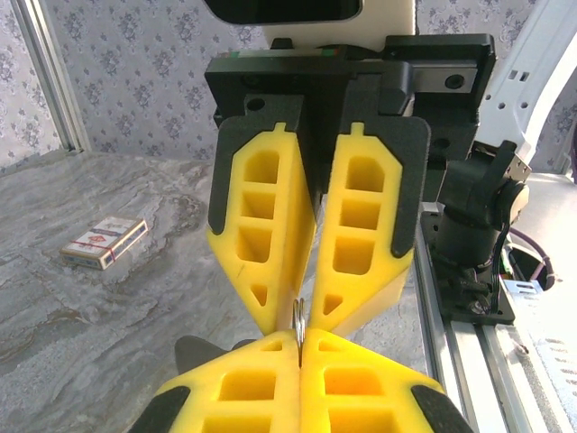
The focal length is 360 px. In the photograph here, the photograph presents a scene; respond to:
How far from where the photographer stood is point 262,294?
103 mm

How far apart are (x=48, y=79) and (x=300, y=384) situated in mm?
890

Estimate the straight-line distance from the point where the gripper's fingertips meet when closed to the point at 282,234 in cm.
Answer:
3.2

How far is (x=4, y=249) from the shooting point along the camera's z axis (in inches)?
17.51

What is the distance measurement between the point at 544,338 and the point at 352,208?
341 mm

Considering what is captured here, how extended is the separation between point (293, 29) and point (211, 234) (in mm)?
73

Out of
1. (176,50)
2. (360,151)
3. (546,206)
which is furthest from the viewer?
(176,50)

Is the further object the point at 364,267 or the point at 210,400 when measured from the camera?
the point at 364,267

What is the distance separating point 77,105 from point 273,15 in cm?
84.1

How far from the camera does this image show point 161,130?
0.77 m

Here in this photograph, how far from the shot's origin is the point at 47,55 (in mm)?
703

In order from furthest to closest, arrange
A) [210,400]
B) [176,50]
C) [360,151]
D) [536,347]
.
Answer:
[176,50]
[536,347]
[360,151]
[210,400]

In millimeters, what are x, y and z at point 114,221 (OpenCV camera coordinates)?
(-236, 6, 466)

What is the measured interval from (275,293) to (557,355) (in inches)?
13.49

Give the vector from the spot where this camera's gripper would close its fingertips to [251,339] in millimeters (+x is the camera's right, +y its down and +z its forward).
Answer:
(-40, 80, 239)

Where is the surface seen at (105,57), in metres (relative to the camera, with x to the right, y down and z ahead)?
(-0.377, -0.322, 0.707)

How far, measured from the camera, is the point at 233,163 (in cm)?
11.0

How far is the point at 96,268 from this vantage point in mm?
411

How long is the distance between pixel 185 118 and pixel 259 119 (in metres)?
0.69

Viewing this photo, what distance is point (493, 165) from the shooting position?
0.33 m

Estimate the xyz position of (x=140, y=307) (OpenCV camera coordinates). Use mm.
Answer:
(-158, 93, 364)

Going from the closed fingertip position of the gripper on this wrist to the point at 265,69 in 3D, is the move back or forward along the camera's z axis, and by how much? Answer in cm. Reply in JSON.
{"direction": "forward", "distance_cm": 2.2}

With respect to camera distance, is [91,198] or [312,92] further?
[91,198]

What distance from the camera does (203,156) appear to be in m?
0.78

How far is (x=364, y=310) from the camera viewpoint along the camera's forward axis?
98 mm

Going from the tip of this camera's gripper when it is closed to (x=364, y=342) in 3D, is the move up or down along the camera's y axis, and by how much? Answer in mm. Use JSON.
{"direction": "down", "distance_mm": 82}

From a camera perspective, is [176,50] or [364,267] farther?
[176,50]
